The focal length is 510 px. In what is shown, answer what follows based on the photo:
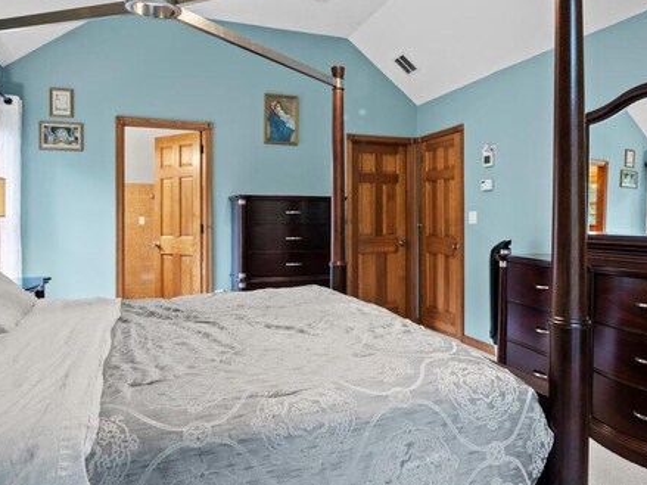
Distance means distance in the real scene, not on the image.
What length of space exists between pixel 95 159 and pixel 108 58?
3.02 ft

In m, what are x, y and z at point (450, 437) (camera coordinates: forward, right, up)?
(1.27, 0.32, -0.48)

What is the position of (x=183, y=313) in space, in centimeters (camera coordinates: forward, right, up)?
(237, -61, -31)

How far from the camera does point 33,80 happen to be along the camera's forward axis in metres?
4.58

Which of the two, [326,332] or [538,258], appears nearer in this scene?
[326,332]

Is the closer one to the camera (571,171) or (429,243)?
(571,171)

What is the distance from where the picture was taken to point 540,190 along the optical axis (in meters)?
3.82

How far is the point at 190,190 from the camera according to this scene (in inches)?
203

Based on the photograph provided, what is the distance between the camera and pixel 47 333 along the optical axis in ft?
6.00

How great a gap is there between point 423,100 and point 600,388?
3671 millimetres

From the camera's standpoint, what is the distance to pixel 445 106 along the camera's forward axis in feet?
16.7

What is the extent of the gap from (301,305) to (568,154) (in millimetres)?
1466

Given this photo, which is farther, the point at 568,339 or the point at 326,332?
the point at 326,332

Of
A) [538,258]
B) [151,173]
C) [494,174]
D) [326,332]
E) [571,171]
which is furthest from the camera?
[151,173]

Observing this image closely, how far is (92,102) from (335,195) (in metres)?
2.90

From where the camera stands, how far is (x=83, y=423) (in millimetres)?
1087

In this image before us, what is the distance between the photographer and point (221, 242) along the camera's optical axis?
5064 mm

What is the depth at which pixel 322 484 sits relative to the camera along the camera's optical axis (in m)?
1.17

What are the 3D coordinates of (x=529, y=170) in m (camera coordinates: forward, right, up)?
(3.93, 1.64, 0.57)

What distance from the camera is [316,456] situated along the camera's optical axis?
1171 mm

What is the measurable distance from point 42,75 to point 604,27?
4.49 meters

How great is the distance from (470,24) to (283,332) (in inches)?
125

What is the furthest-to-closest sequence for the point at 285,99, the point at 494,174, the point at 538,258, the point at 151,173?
the point at 151,173 > the point at 285,99 > the point at 494,174 > the point at 538,258
